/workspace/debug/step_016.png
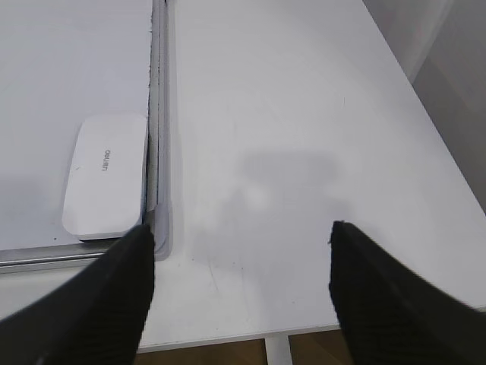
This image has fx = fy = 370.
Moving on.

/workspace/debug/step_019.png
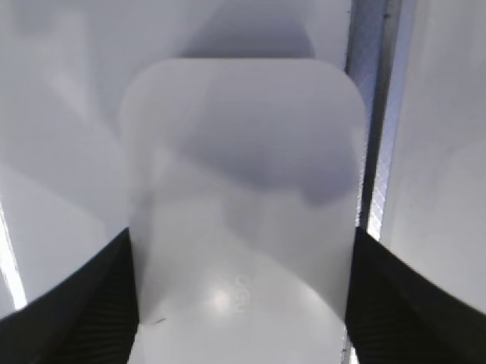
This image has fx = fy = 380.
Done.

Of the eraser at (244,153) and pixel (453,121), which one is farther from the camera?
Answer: pixel (453,121)
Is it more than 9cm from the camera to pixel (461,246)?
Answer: yes
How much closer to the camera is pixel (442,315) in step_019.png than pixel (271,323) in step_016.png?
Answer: 22.1cm
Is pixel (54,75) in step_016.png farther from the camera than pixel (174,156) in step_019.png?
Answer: yes
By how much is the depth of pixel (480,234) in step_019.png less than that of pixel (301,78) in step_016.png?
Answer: 31.5cm
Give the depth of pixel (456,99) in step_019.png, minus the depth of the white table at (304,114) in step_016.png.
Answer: -30.1cm
